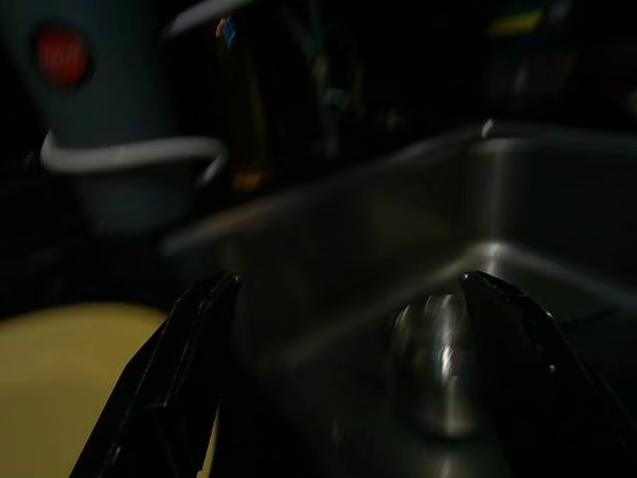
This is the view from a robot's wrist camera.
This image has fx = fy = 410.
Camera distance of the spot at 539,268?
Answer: Around 58.4 cm.
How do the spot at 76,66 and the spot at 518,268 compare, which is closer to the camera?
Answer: The spot at 76,66.
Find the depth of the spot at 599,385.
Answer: Around 6.7 cm.
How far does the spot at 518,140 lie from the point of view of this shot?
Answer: Around 56.9 cm.
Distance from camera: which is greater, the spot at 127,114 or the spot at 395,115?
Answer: The spot at 395,115.
